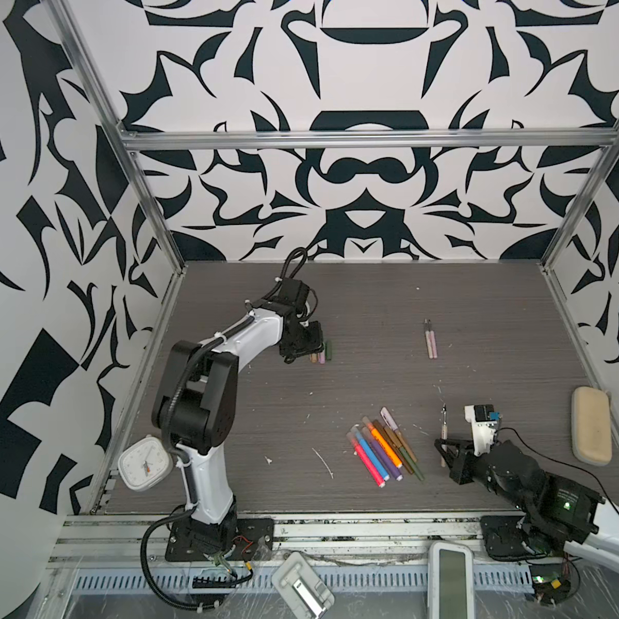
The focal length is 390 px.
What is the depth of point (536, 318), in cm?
112.7
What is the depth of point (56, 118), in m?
0.77
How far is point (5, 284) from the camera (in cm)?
64.5
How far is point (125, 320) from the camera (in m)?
1.01
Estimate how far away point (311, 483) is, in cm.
82.3
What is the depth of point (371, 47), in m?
0.81
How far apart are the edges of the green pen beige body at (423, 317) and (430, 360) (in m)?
0.12
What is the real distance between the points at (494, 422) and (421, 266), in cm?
64.5
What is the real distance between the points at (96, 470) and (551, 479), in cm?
94.0
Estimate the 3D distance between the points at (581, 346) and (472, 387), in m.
0.38
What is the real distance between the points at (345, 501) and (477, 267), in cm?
80.9
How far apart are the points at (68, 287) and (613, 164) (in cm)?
129.0
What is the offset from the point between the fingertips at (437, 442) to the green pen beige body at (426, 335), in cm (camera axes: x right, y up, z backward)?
2.8, 20.1, -24.2
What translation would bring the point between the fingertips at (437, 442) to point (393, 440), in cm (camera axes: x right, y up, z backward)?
-8.5, -1.5, -5.5
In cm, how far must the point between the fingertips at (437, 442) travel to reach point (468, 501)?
13.1
